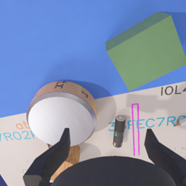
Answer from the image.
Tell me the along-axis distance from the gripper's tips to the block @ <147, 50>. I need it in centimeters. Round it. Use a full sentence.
The forward offset of the block @ <147, 50> from the gripper's fingertips along the tool axis is 4 cm.
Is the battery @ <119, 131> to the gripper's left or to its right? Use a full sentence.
To grasp the battery @ <119, 131>, the jaws have to slide right.
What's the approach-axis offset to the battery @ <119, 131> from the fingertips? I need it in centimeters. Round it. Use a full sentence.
The fingertips would come level with the battery @ <119, 131> after a forward move of 6 cm.
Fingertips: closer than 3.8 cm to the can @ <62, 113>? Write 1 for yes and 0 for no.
0
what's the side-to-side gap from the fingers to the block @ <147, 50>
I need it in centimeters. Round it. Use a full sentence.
The TCP must translate sideways to align with the block @ <147, 50>, by 4 cm right.
